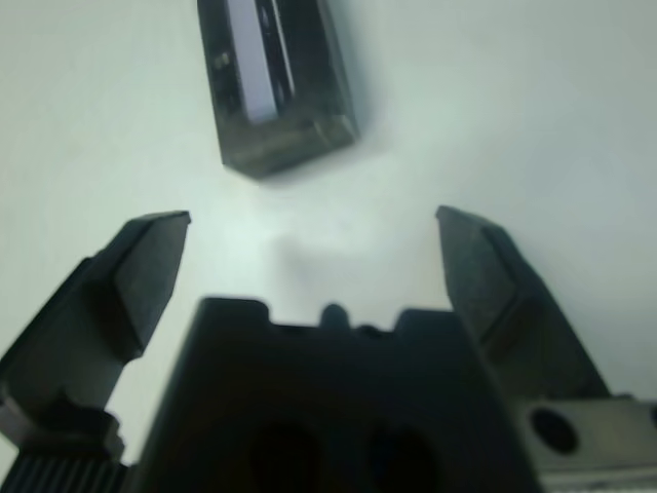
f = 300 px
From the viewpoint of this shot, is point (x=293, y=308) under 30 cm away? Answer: yes
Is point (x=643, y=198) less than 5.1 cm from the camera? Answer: no
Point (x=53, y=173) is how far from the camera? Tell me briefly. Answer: 18.8 cm from the camera.
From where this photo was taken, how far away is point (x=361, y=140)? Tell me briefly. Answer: 12.5 cm.
